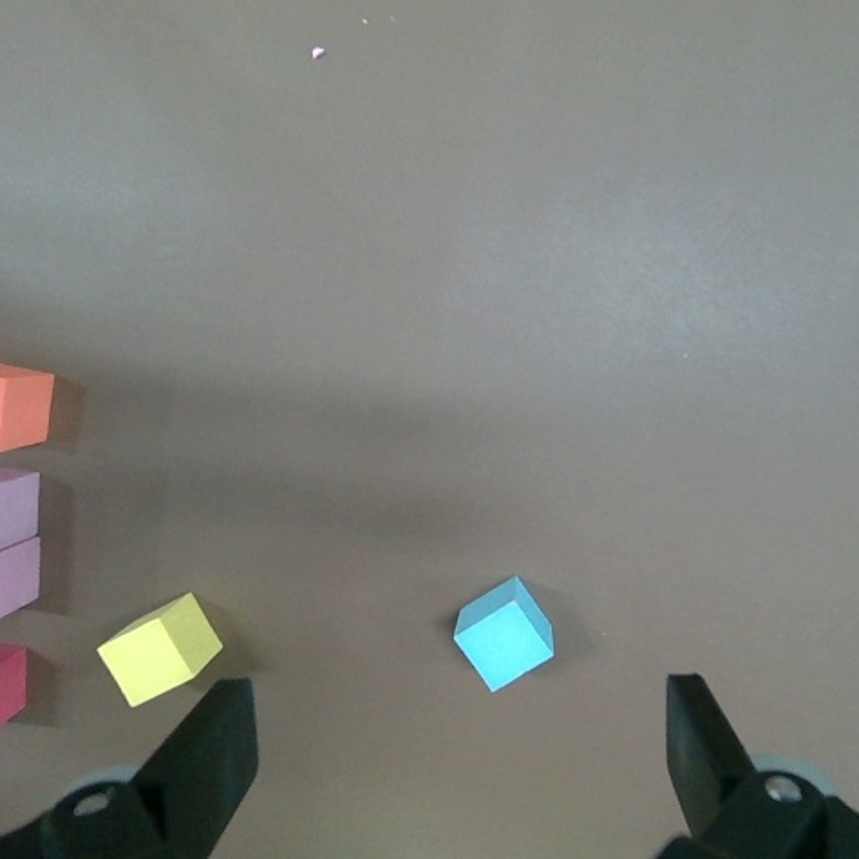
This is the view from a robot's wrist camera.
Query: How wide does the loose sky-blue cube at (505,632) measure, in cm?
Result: 7.4 cm
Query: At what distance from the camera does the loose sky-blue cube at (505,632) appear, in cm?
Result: 57.3 cm
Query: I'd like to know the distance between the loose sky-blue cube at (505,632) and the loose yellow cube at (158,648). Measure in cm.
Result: 29.2 cm
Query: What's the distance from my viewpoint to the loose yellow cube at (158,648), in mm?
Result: 582 mm
